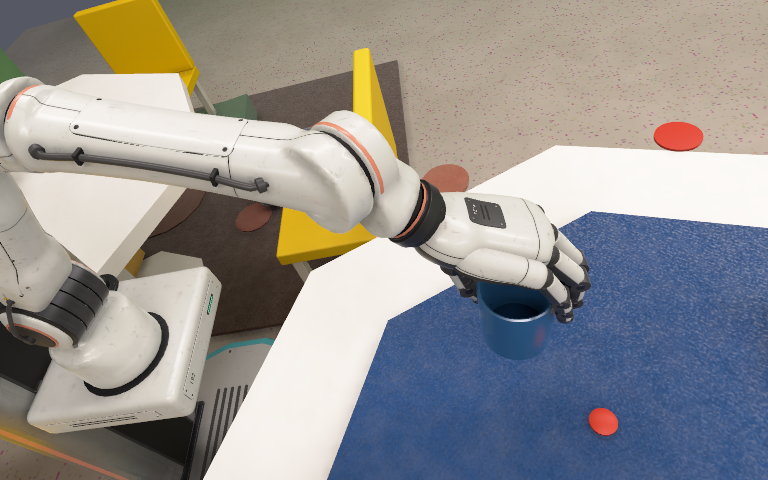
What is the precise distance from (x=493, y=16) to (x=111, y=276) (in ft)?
8.84

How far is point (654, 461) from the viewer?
0.60 meters

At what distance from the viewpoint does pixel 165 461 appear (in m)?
1.19

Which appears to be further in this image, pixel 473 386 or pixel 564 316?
pixel 473 386

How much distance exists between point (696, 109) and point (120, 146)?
7.573 feet

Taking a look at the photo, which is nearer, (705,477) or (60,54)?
(705,477)

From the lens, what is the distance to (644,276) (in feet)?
2.49

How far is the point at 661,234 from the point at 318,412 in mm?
647

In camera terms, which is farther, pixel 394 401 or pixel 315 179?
pixel 394 401

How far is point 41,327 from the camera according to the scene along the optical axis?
695 millimetres

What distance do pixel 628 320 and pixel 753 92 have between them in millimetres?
1914

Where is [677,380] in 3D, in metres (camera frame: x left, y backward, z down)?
(-0.404, -0.652, 0.193)

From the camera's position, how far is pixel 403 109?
251.8cm

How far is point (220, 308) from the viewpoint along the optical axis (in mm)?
1914

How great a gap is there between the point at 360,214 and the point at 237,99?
8.336ft

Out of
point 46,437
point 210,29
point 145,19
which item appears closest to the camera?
point 46,437

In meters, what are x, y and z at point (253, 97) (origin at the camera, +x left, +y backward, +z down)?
(0.805, -2.922, -0.879)

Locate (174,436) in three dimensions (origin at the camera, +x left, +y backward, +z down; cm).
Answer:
(54.9, -124.2, 51.5)

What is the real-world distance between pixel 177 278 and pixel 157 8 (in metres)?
1.78

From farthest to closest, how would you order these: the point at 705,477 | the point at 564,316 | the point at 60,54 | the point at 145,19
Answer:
the point at 60,54, the point at 145,19, the point at 705,477, the point at 564,316

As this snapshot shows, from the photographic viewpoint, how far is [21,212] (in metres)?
0.57

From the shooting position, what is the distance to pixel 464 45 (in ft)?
9.12

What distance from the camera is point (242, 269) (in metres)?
2.02
